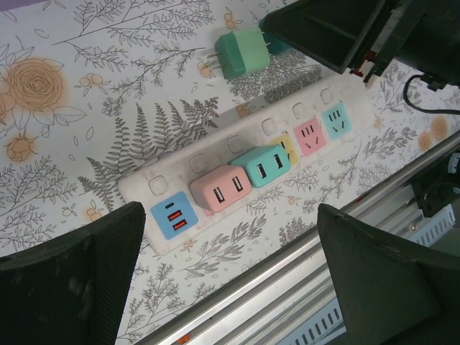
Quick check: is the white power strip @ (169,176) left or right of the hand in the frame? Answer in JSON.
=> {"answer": "left"}
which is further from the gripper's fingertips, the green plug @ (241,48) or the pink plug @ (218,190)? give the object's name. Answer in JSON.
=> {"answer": "green plug"}
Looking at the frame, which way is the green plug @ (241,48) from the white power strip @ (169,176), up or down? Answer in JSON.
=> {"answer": "up"}
